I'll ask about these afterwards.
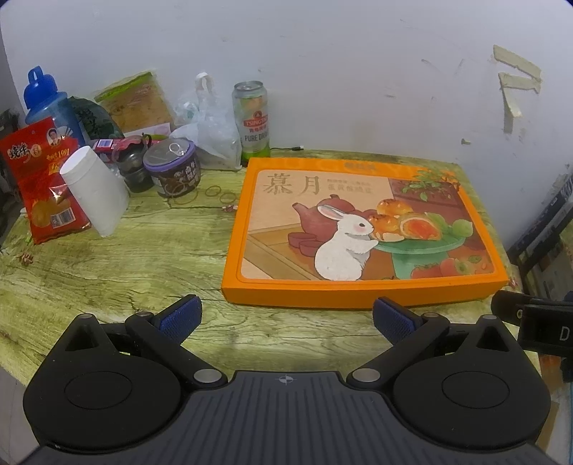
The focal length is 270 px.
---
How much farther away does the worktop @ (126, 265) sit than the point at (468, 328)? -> 30.7 cm
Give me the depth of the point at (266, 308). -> 34.5 cm
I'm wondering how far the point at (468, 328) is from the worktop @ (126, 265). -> 45.9 cm
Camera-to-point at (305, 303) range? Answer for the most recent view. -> 32.1 cm
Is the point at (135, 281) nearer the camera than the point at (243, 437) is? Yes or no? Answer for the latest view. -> No
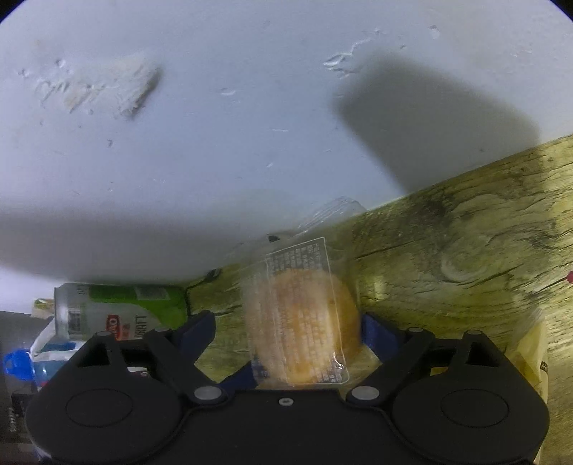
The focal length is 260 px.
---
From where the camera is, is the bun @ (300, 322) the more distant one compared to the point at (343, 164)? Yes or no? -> Yes
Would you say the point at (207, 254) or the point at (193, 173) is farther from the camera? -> The point at (207, 254)
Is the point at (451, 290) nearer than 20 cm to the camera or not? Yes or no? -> Yes
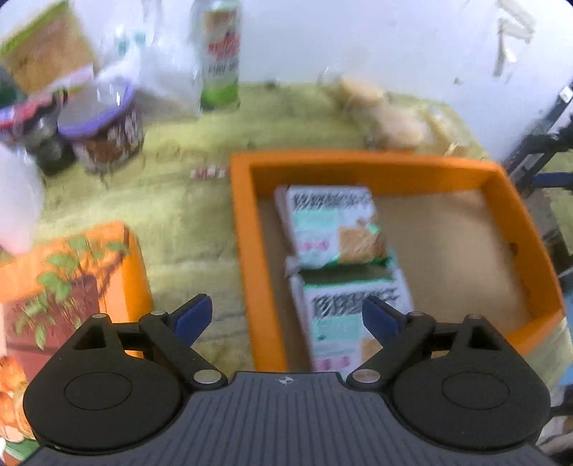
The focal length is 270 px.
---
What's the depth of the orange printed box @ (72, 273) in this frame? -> 17.3 cm
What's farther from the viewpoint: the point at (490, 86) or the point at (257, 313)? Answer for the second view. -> The point at (257, 313)
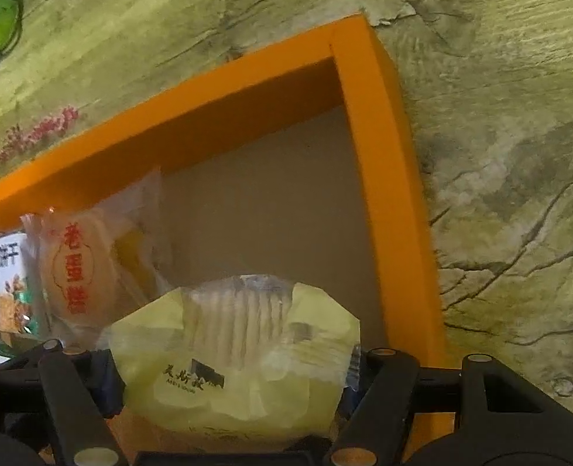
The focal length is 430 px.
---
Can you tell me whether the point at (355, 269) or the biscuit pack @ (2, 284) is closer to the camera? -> The point at (355, 269)
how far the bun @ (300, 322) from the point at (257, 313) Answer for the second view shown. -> 2.6 cm
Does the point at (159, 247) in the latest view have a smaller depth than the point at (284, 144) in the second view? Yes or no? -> No
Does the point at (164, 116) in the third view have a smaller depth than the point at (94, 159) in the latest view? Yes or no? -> No
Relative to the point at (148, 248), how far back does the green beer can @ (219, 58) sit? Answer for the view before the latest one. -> 4.3 cm
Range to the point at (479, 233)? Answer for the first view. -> 34.3 cm
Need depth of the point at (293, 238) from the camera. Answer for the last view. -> 21.5 cm
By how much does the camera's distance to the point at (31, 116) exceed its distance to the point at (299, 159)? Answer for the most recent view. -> 12.0 cm
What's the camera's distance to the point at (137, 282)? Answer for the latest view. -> 23.0 cm
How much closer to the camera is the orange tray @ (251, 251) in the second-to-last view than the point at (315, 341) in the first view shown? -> 12.5 cm
